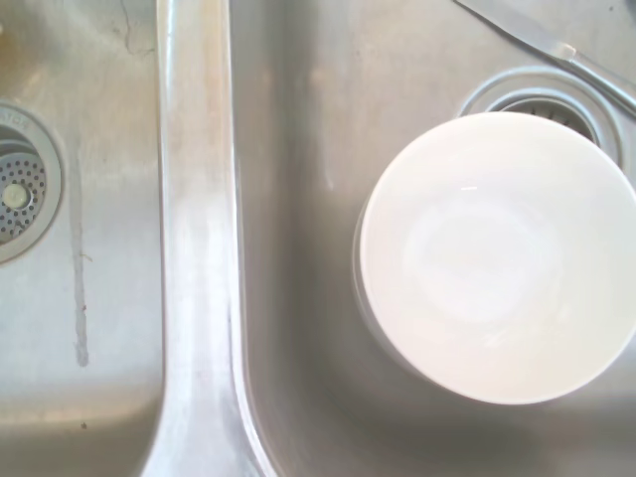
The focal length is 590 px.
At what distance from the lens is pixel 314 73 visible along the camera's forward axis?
0.445 m

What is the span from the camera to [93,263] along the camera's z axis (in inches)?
17.09

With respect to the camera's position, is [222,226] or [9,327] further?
[9,327]

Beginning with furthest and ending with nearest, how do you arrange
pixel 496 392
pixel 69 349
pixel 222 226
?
1. pixel 69 349
2. pixel 496 392
3. pixel 222 226

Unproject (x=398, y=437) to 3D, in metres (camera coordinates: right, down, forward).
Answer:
(0.049, 0.131, 0.402)

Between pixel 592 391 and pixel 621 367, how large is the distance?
0.026 m

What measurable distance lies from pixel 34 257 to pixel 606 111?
1.423 ft

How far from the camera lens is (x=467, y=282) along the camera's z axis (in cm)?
33.7

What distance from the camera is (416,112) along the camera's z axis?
0.447 meters

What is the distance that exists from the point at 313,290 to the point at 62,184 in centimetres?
20.1

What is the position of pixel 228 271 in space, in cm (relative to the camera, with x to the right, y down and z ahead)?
(-3.6, 1.1, 22.0)

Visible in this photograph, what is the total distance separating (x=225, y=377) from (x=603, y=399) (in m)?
0.295

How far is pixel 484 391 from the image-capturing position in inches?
12.26

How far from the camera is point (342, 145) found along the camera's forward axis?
446mm

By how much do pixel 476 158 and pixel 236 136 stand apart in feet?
0.498

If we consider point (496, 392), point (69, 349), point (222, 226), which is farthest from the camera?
point (69, 349)

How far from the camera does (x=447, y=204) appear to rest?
33.5 centimetres

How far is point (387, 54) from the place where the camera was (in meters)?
0.450

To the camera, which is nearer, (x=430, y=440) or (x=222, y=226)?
(x=222, y=226)

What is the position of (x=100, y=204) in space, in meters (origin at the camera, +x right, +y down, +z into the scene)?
(-0.165, -0.028, 0.438)

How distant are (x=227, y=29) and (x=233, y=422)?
146mm

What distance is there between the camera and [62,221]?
43.8 cm

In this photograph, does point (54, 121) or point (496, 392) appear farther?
point (54, 121)
